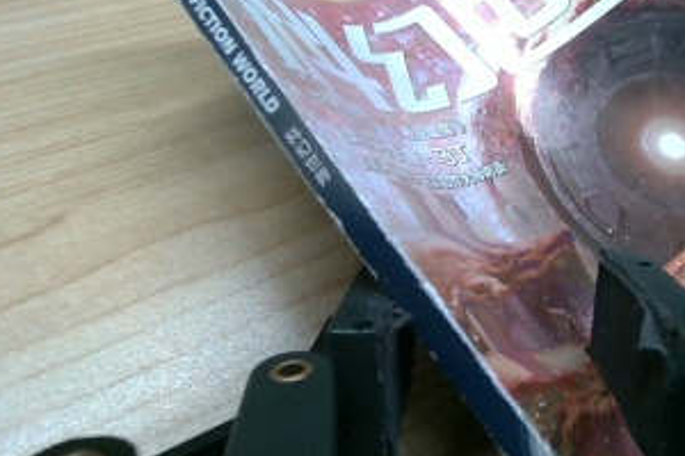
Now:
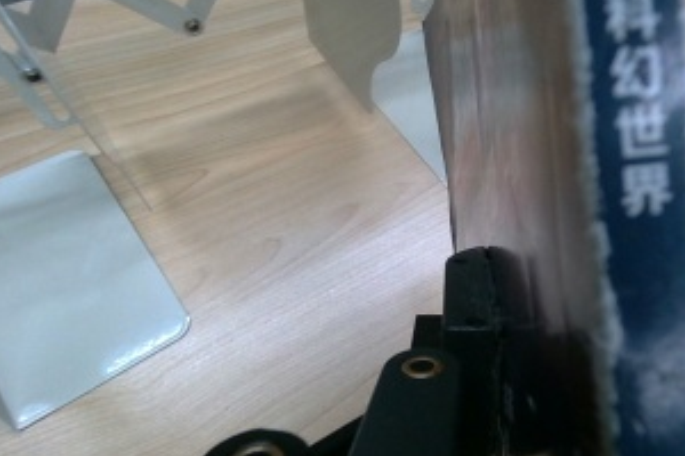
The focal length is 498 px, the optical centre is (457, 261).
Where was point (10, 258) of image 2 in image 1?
out of view
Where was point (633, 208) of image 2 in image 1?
moved
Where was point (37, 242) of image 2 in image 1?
out of view
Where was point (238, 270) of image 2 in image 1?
out of view
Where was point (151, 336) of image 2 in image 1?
out of view
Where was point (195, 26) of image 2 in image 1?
out of view
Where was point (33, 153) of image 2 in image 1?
out of view
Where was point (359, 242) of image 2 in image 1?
out of view
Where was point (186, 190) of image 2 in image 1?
out of view
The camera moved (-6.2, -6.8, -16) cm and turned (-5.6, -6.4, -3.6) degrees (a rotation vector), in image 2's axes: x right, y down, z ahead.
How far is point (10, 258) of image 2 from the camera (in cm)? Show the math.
Same point in image 1: out of view, so can't triangulate
Depth ≈ 25.5 cm
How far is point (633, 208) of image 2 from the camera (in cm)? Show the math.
Same point in image 1: it moved, so can't triangulate
Depth ≈ 4.0 cm
